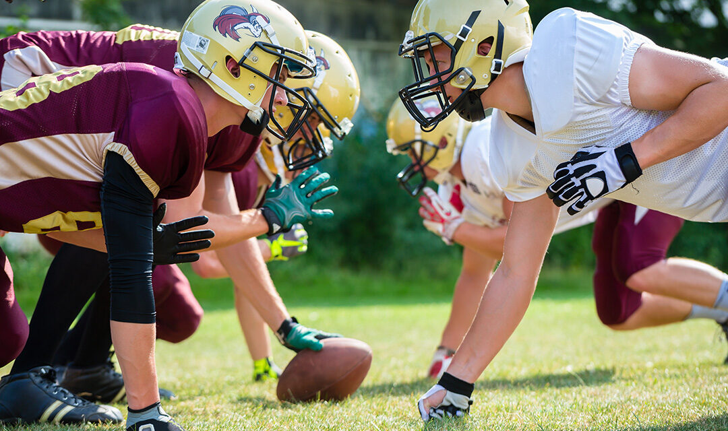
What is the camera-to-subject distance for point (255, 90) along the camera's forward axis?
512 cm

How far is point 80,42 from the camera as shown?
632 centimetres

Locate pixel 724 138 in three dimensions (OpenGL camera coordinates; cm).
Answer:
(133, 28, -530)

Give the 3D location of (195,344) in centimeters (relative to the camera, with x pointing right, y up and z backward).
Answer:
(-136, -104, -1154)

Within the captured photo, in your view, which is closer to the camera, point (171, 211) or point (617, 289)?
point (171, 211)

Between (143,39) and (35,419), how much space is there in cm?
174

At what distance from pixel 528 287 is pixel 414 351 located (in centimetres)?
498

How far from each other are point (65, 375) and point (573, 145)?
2.81 m

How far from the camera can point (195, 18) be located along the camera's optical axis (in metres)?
5.13

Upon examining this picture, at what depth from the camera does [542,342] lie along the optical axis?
36.2 ft

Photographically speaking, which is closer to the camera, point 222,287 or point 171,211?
point 171,211

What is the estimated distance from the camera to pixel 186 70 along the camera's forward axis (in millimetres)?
5156

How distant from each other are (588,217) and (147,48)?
3.56 metres

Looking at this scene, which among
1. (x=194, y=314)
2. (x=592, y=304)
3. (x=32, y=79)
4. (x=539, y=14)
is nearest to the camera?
(x=32, y=79)

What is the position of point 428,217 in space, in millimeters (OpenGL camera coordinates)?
(374, -14, -8352)

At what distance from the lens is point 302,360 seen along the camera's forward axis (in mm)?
6270

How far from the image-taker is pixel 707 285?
7.96 metres

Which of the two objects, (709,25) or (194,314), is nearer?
(194,314)

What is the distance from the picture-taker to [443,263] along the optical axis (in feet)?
68.1

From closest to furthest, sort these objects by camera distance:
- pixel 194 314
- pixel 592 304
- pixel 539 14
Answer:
1. pixel 194 314
2. pixel 592 304
3. pixel 539 14

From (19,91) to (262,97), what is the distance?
0.87 metres

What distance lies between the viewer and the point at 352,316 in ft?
46.8

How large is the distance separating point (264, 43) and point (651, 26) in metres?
21.3
